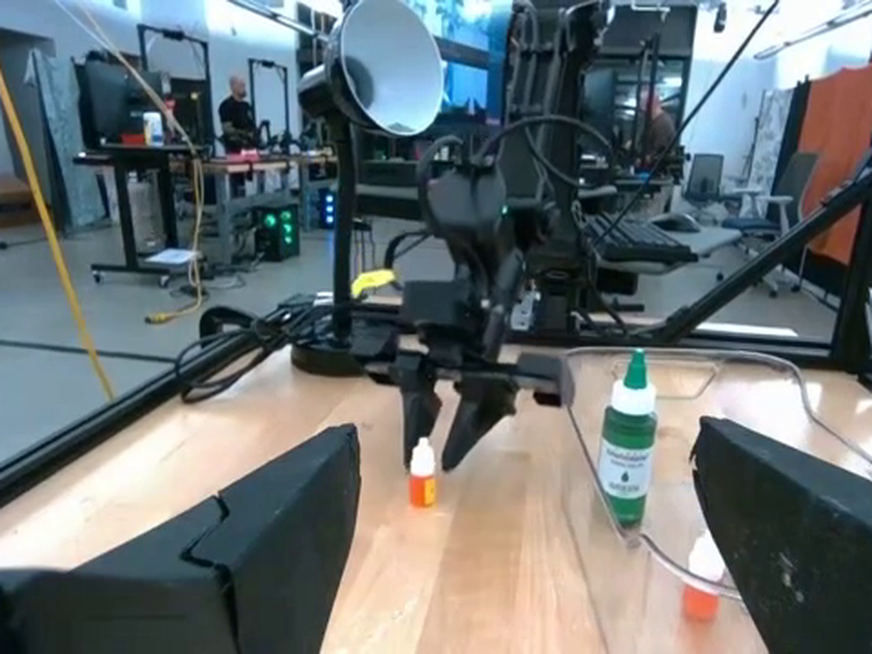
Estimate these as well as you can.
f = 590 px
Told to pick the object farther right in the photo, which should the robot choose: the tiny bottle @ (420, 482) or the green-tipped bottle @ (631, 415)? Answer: the green-tipped bottle
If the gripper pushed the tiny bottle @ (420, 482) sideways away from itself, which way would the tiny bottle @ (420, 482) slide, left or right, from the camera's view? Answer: left
